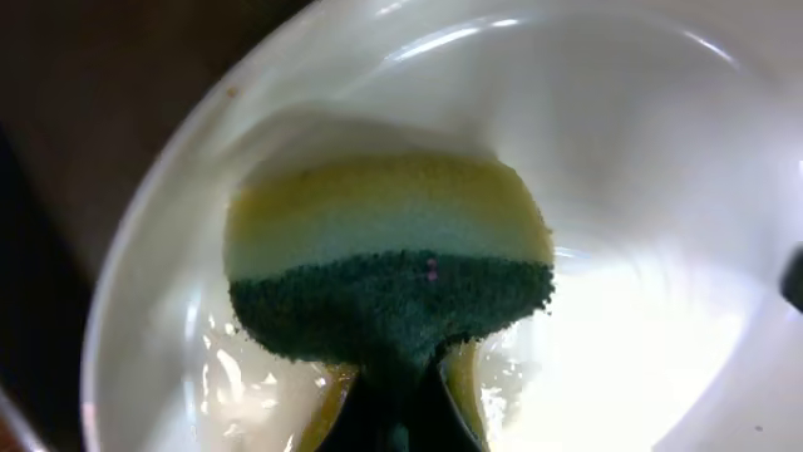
length (the yellow-and-green sponge at (390, 256)): 7.5 cm.
sensor-to-yellow-and-green sponge at (390, 256) distance: 8.1 cm.
the yellow-and-green sponge at (390, 256) breadth: 4.6 cm.
